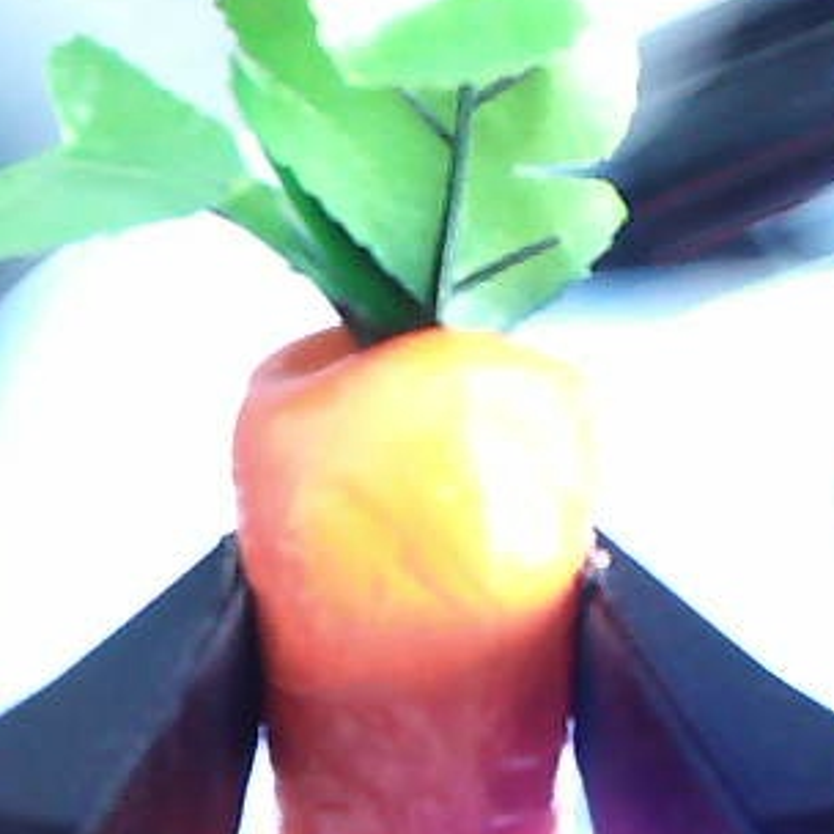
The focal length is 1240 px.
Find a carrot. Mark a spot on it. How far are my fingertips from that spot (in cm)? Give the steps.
Where the fingertips would meet: at (412, 563), depth: about 13.3 cm
Carrot: at (412, 481), depth: about 10.7 cm
Ahead = object depth - fingertip depth = 10.7 - 13.3 = -2.6 cm
Right of the fingertips: about 0.0 cm
Down from the fingertips: about -1.2 cm
Total distance = sqrt(ahead^2 + right^2 + down^2) = sqrt((-2.6)^2 + 0.0^2 + (-1.2)^2) = 2.9 cm
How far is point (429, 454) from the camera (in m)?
0.107
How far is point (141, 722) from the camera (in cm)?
8.5
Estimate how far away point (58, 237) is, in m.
0.116
